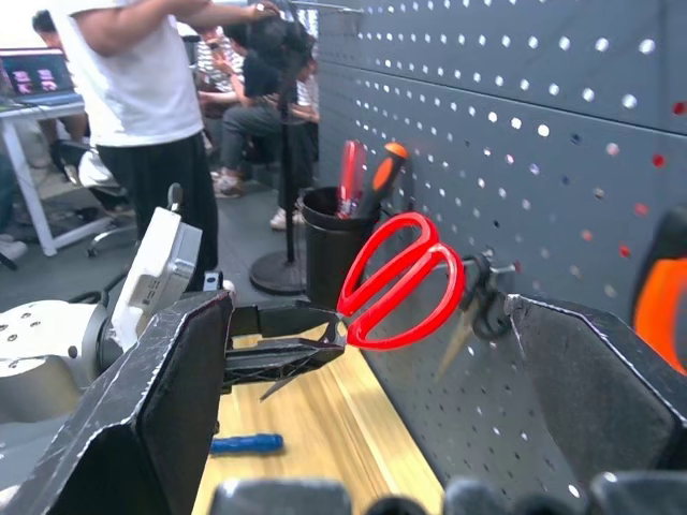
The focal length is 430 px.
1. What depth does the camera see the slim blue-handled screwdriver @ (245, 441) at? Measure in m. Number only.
0.461
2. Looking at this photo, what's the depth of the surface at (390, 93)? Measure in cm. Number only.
43.7
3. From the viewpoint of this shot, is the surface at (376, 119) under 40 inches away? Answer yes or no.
yes
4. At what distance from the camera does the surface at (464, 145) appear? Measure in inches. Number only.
13.1
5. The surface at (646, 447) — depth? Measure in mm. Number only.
63
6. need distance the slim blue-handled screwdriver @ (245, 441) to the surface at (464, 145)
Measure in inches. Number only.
14.8
